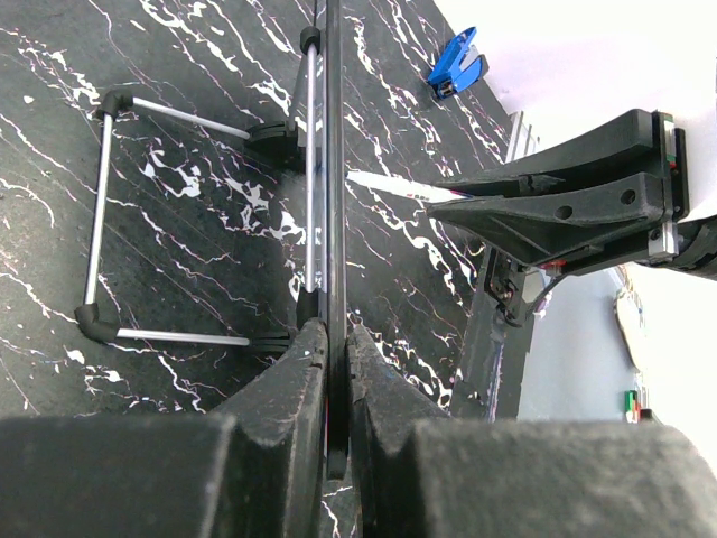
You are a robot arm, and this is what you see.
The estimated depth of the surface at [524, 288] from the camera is 25.2 in.
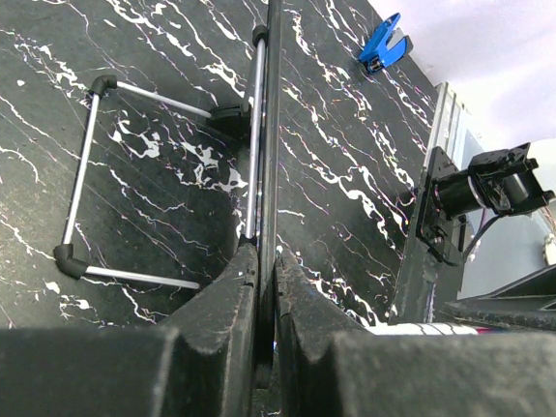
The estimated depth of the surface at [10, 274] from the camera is 9.9 in.
